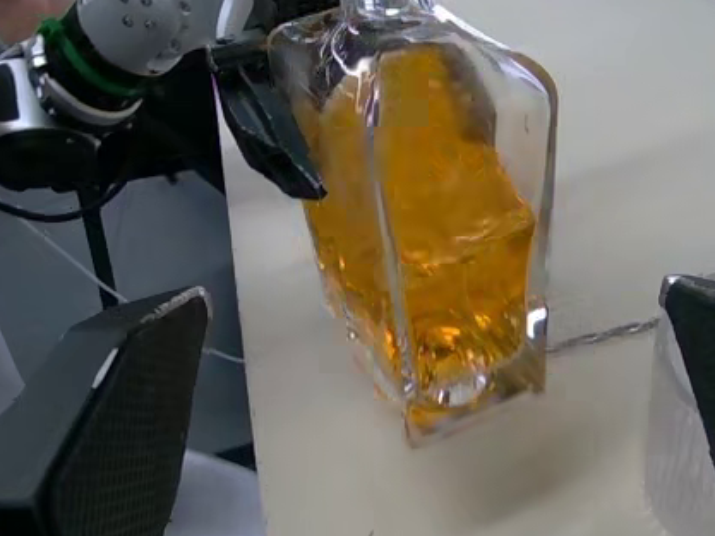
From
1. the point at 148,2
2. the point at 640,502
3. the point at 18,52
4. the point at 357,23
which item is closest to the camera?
the point at 357,23

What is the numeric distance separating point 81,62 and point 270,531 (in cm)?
25.3

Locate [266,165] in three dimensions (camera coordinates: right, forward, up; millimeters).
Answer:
(-27, 205, 31)

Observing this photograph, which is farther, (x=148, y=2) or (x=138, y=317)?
(x=148, y=2)

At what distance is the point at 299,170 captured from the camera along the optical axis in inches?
7.65

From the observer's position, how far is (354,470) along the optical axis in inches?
11.97

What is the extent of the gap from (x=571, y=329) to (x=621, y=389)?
1.54 inches

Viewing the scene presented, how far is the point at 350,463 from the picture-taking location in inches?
12.07

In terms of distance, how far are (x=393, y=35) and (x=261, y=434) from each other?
0.219 metres

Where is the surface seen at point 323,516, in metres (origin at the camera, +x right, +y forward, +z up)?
(-0.015, 0.292, -0.108)

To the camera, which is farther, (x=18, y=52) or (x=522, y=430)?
(x=18, y=52)

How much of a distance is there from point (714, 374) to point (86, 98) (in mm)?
356

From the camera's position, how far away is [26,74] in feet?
1.229

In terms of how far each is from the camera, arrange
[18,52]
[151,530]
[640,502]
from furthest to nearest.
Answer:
[18,52] > [640,502] > [151,530]

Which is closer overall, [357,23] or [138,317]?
[138,317]

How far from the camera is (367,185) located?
17.9 cm

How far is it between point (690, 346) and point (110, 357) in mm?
79

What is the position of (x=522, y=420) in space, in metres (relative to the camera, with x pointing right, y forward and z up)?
(0.074, 0.302, -0.069)

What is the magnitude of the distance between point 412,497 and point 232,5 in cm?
21.2

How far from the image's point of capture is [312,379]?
343mm

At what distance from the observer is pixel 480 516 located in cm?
27.7

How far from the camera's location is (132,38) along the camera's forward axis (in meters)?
0.333

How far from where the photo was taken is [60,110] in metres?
0.371
